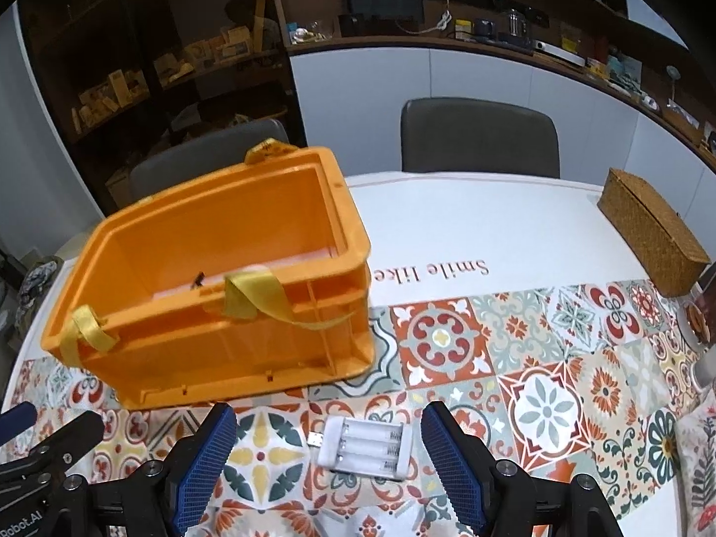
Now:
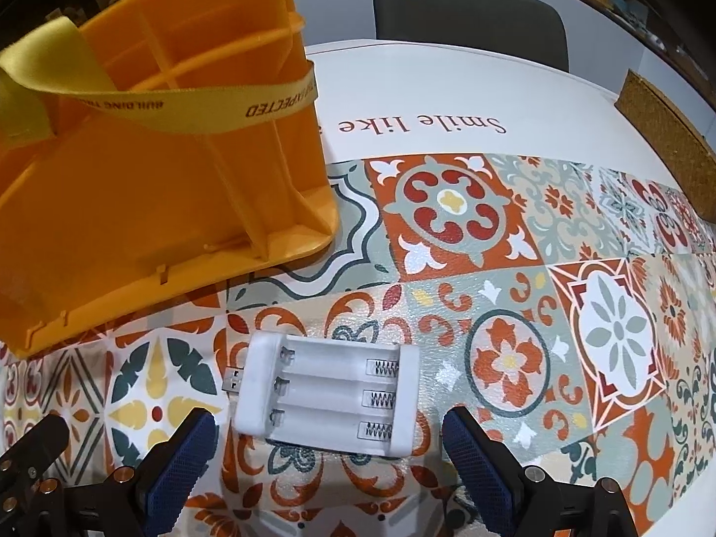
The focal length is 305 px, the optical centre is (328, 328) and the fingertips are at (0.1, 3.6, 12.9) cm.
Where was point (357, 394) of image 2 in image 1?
[380, 447]
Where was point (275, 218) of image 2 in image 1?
[341, 352]
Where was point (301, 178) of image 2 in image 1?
[356, 328]
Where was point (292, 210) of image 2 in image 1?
[350, 348]
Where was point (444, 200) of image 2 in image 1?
[436, 337]
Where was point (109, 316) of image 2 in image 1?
[225, 395]
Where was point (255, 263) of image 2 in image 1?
[328, 376]
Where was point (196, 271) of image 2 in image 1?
[292, 377]
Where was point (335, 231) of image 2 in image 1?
[372, 361]
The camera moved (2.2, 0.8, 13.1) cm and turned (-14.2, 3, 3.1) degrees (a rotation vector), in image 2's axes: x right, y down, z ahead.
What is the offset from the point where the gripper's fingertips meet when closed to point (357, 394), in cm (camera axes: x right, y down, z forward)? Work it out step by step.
Match in image 1: (380, 447)
Lens distortion: too large to triangulate
Depth ≈ 12.7 cm
Right of the camera = (x − centre x) × depth / focal length = (357 − 328) × 12.7 / 305 = 1.2 cm
Down from the camera = (y − centre y) × depth / focal length = (394 − 328) × 12.7 / 305 = 2.7 cm
From the fingertips = (right, down, depth) − fingertips = (1.2, 2.7, 12.7) − (0.1, 3.6, 12.9) = (1.1, -0.9, -0.2) cm
If I closed now, would that point be between the fingertips? yes
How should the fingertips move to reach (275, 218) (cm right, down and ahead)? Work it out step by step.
Match in image 1: (341, 352)
Lens distortion: too large to triangulate
Depth ≈ 13.7 cm
Right of the camera ≈ -2.5 cm
Down from the camera ≈ -5.2 cm
From the fingertips = (right, down, depth) − fingertips = (-2.5, -5.2, 13.7) − (0.1, 3.6, 12.9) = (-2.6, -8.8, 0.8) cm
If I closed now, would that point be between the fingertips? no
